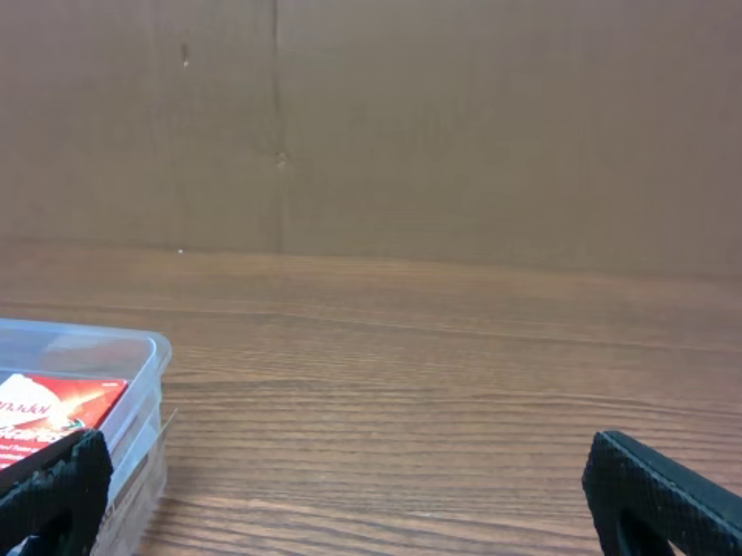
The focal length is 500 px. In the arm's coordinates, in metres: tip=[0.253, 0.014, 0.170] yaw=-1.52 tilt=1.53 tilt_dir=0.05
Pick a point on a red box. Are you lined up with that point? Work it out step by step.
Red box: pixel (13, 425)
Where the gripper would land if lowered vertically: below the picture
Offset right in the picture ≈ -0.161 m
Offset up in the picture ≈ 0.116 m
Picture right, in the arm's axes = (cos(yaw), sin(yaw)) = (cos(-1.52), sin(-1.52)) = (0.051, -0.999)
Picture up, in the arm's axes = (-sin(yaw), cos(yaw)) = (0.999, 0.051)
Move = offset right × picture right + offset up × picture up = -0.161 × (0.051, -0.999) + 0.116 × (0.999, 0.051) = (0.108, 0.167) m
New position = tip + move = (0.253, 0.014) + (0.108, 0.167) = (0.361, 0.181) m
Length of the move = √(0.108² + 0.167²) = 0.199 m
Lined up (within 0.02 m)? 0.199 ≥ 0.02, so no
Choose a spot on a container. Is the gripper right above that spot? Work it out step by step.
Container: pixel (144, 371)
Where the gripper would land if lowered vertically: below the picture
Offset right in the picture ≈ -0.097 m
Offset up in the picture ≈ 0.133 m
Picture right, in the arm's axes = (cos(yaw), sin(yaw)) = (cos(-1.52), sin(-1.52)) = (0.051, -0.999)
Picture up, in the arm's axes = (-sin(yaw), cos(yaw)) = (0.999, 0.051)
Move = offset right × picture right + offset up × picture up = -0.097 × (0.051, -0.999) + 0.133 × (0.999, 0.051) = (0.128, 0.104) m
New position = tip + move = (0.253, 0.014) + (0.128, 0.104) = (0.381, 0.118) m
Length of the move = √(0.128² + 0.104²) = 0.165 m
Lined up (within 0.02 m)? 0.165 ≥ 0.02, so no
